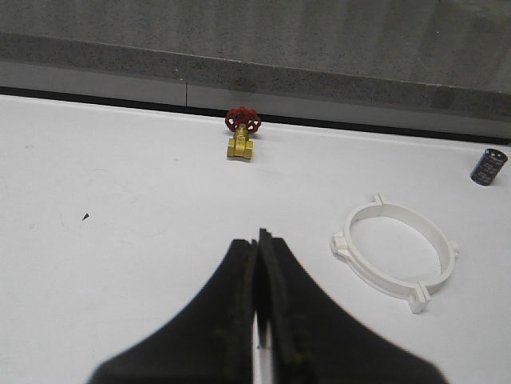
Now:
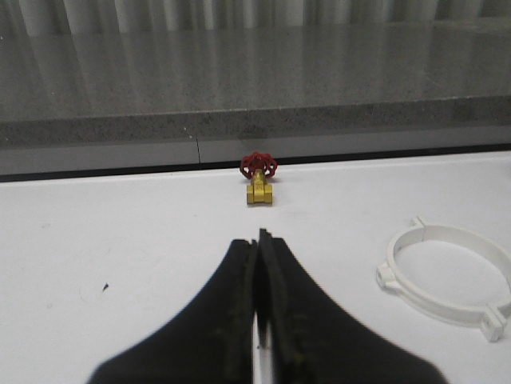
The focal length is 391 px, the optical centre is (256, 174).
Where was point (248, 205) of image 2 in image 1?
[228, 157]
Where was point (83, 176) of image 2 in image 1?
[68, 99]
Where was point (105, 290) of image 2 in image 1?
[86, 219]
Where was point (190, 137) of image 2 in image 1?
[180, 79]
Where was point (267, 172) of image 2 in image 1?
[250, 127]
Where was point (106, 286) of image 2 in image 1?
[86, 215]
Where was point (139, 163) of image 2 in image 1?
[126, 96]
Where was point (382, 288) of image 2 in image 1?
[334, 254]
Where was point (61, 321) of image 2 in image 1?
[43, 242]
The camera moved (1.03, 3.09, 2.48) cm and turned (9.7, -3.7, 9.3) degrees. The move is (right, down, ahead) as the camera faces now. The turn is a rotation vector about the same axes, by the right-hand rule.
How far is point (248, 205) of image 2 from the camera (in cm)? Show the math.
Same point in image 1: (228, 157)
Lens distortion: small
With the camera's turn undone = (228, 157) rotated by (-9.7, 3.7, -9.3) degrees = (256, 226)
Shift in y = 226 − 205 = 21 px
Pixels from centre = 226 − 174 = 52 px
Depth = (focal length × move down − pixels from centre × move ahead) / shift = (391 × 3.09 − 52 × 2.48) / 21 = (1208.19 − 128.96) / 21 = 1079.23 / 21 = 51.4 cm
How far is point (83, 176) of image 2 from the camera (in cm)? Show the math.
Same point in image 1: (68, 99)
Lens distortion: small
With the camera's turn undone = (68, 99) rotated by (-9.7, 3.7, -9.3) degrees = (96, 195)
Shift in y = 195 − 176 = 19 px
Pixels from centre = 195 − 174 = 21 px
Depth = (focal length × move down − pixels from centre × move ahead) / shift = (391 × 3.09 − 21 × 2.48) / 19 = (1208.19 − 52.08) / 19 = 1156.11 / 19 = 60.8 cm
